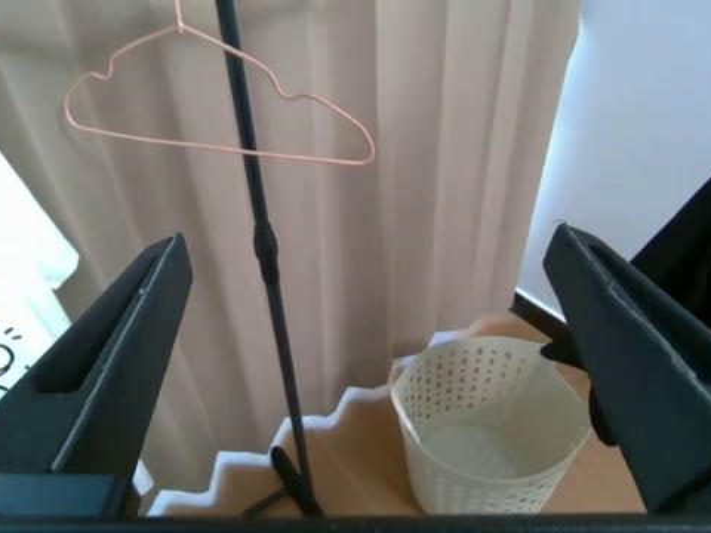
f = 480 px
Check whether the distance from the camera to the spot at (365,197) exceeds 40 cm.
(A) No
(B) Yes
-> B
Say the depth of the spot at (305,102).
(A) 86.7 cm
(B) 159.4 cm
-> A
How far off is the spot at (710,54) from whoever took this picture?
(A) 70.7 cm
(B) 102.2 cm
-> B
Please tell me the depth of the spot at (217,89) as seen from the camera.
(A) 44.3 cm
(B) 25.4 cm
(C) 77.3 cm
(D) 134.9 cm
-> C
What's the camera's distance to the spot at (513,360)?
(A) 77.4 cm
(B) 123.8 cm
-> B
